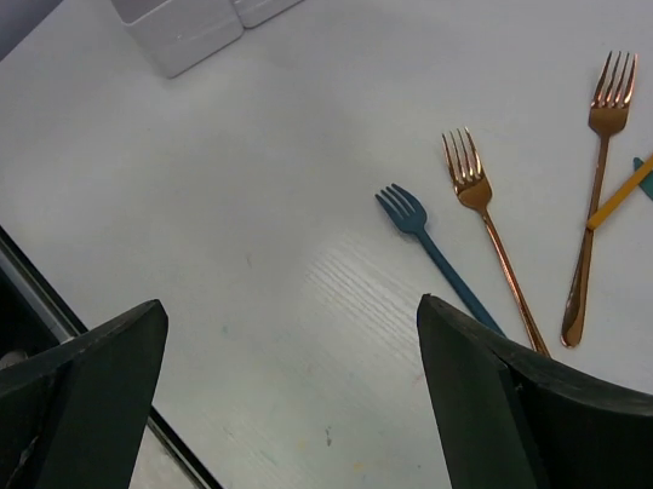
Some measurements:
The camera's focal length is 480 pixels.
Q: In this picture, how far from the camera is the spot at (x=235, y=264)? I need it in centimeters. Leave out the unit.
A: 36.4
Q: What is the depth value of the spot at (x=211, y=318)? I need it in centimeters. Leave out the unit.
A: 35.1
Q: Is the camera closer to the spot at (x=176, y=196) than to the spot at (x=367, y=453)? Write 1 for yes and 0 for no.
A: 0
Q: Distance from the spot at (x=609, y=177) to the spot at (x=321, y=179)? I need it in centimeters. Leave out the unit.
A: 20.1
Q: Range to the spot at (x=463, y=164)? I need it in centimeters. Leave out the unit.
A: 35.3
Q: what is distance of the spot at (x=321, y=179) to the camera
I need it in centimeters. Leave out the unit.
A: 37.7
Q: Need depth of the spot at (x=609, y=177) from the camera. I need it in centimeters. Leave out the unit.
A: 32.6
